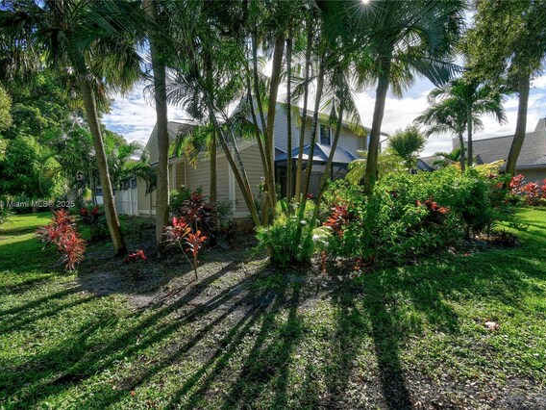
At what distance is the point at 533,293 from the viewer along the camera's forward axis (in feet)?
13.5

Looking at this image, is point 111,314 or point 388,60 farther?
point 388,60

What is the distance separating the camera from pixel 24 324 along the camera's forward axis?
359 centimetres

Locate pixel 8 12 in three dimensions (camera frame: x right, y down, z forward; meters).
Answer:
(-5.12, -3.70, 5.29)

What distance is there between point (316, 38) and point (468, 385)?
17.9ft

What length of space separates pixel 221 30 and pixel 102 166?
13.7ft

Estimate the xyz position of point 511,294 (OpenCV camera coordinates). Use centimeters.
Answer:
(324, 122, 407)

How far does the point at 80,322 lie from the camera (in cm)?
361

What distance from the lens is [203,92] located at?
5479 millimetres

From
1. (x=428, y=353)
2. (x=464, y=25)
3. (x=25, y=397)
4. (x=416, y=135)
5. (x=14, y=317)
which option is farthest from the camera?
(x=416, y=135)

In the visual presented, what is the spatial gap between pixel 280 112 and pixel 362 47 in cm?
1043

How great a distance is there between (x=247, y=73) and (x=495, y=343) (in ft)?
18.9

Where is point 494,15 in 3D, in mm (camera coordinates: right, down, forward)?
(4753, -4070, 6420)

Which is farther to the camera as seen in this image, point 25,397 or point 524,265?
point 524,265

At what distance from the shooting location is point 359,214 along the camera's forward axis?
17.2 feet

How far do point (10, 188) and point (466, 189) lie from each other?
50.9 ft

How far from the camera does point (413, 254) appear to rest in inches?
236

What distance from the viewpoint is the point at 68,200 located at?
60.0 ft

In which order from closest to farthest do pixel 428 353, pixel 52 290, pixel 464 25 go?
pixel 428 353 → pixel 52 290 → pixel 464 25

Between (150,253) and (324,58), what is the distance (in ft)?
20.6

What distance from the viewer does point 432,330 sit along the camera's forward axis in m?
3.18

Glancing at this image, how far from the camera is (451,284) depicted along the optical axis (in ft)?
14.9

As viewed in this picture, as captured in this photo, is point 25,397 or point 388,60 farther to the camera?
point 388,60
